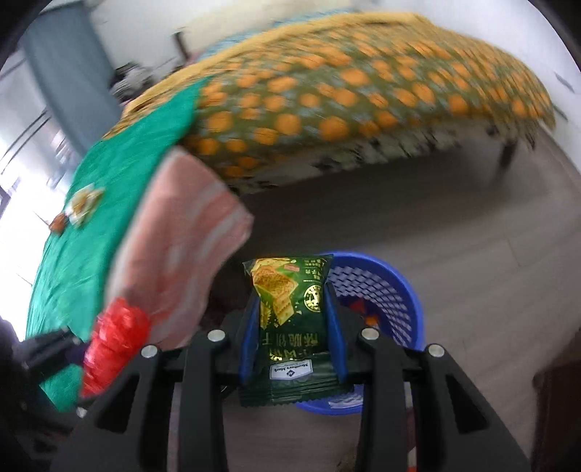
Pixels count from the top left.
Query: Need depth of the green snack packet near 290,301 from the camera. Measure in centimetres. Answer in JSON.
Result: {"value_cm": 10.4}
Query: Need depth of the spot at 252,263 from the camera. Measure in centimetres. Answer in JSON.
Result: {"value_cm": 12.2}
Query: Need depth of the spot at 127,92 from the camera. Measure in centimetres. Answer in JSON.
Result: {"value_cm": 138.6}
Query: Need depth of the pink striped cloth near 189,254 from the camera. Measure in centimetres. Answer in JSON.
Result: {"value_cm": 30.0}
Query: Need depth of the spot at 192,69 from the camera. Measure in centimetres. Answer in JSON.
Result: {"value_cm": 80.7}
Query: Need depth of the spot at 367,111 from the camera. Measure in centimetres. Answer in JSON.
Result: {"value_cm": 35.3}
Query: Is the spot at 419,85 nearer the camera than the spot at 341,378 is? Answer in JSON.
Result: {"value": false}
